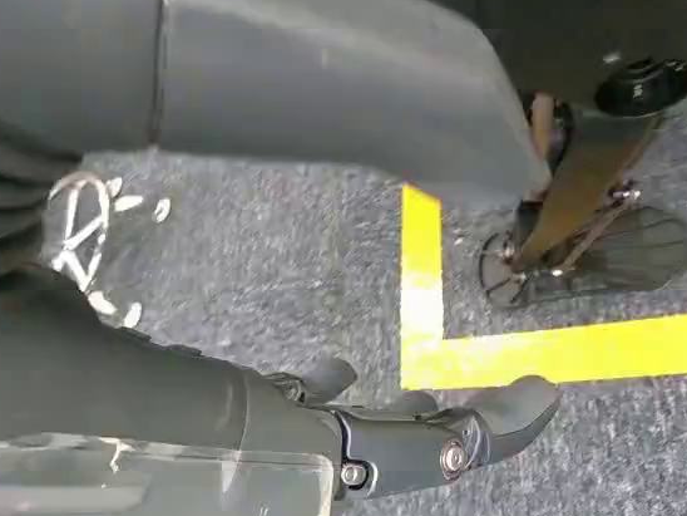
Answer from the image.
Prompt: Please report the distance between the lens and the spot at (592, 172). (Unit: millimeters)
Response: 369 mm or so.

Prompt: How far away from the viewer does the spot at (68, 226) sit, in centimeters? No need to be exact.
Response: Somewhere near 127 cm.

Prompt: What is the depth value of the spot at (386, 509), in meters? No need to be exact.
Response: The depth is 0.69 m.

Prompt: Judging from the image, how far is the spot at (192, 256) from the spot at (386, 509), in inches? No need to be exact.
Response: Close to 23 in.

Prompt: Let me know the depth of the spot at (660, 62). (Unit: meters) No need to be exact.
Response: The camera is 0.25 m from the spot at (660, 62).

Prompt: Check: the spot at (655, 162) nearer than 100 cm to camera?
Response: Yes.

